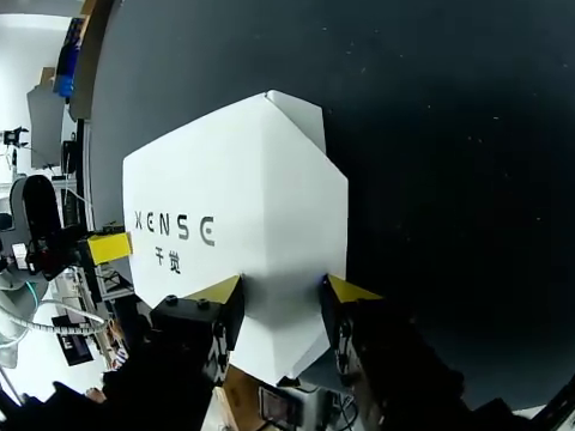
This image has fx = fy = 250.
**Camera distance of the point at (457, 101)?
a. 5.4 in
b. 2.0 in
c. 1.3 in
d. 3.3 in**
d.

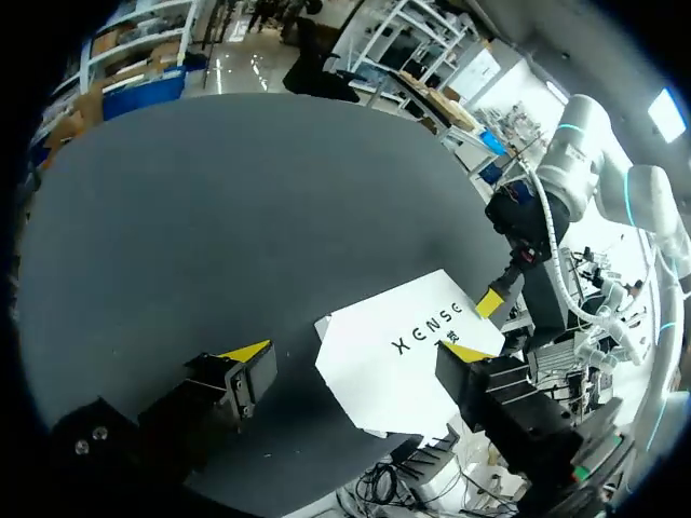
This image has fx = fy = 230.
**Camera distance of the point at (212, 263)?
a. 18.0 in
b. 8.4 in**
b.

